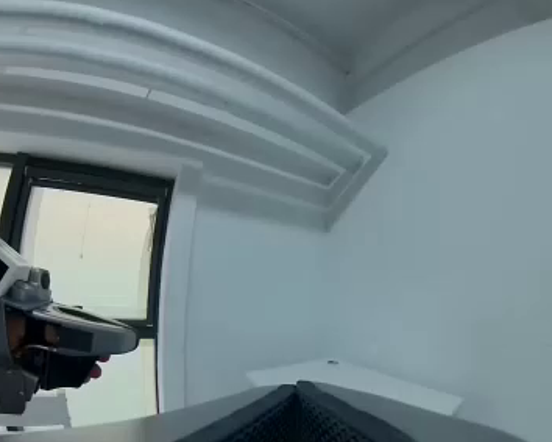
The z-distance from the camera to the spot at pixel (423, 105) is 45.9 inches.
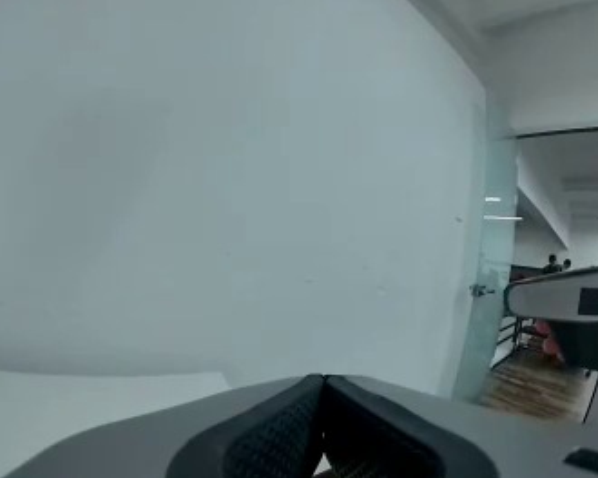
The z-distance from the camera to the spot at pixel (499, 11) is 64.5 inches.
